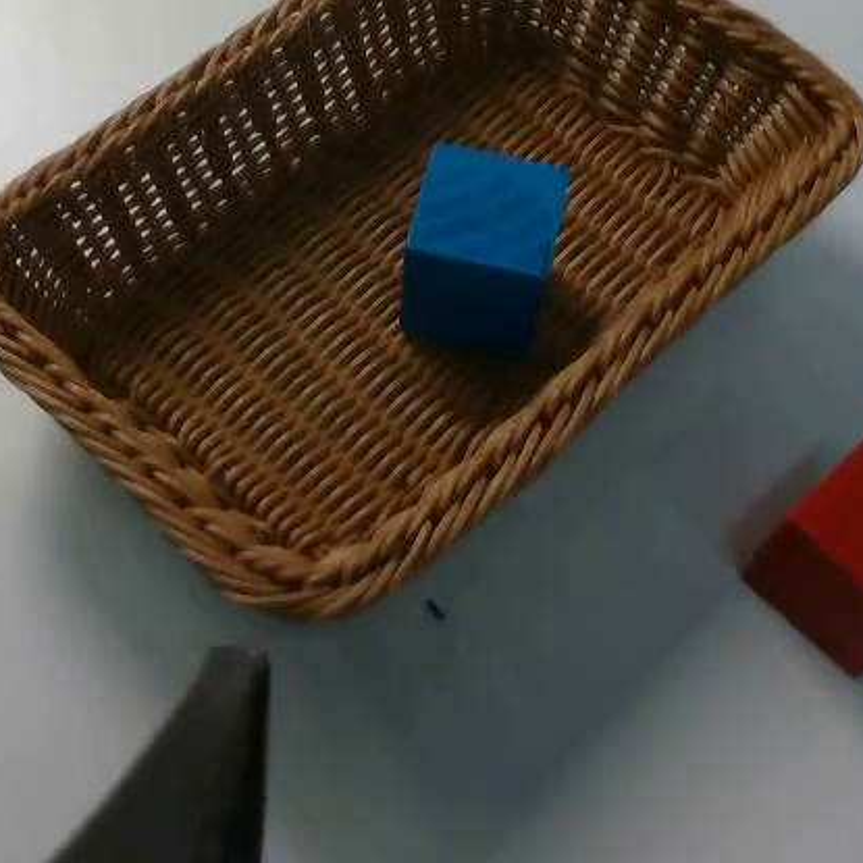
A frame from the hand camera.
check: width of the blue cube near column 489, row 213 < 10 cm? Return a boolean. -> true
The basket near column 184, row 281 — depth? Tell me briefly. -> I'd estimate 48.3 cm.
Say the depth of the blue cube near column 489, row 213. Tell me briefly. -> 43.3 cm, roughly.
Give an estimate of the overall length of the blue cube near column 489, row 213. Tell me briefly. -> Roughly 6.9 cm at its longest.
